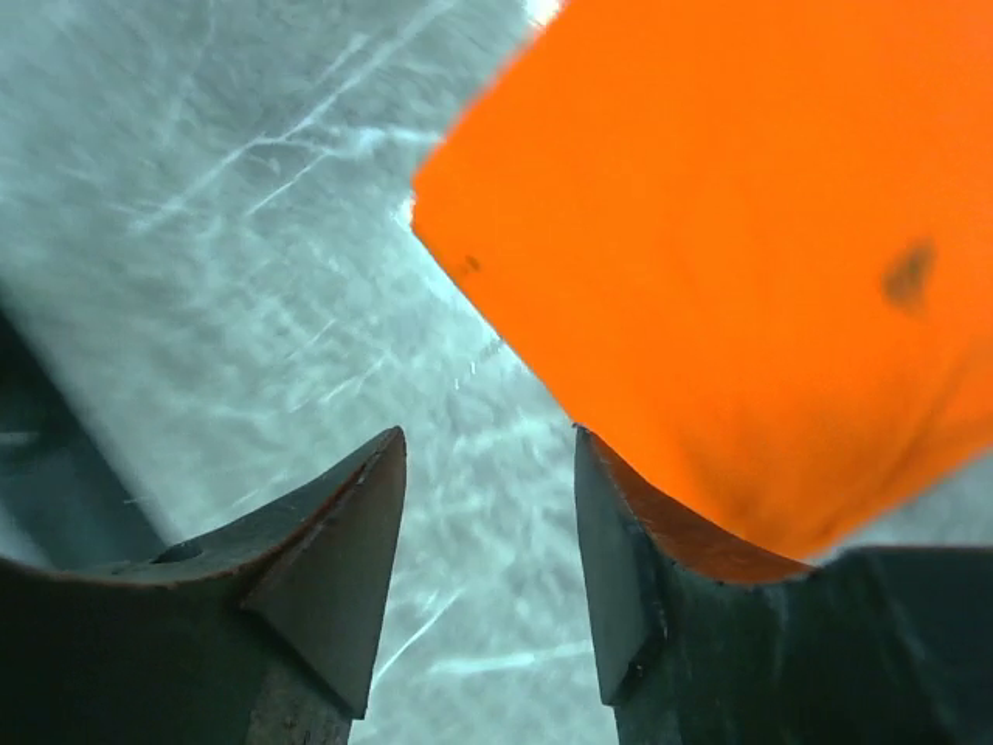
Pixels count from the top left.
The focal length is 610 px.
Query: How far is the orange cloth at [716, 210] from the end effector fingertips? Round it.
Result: Looks like 12 cm.
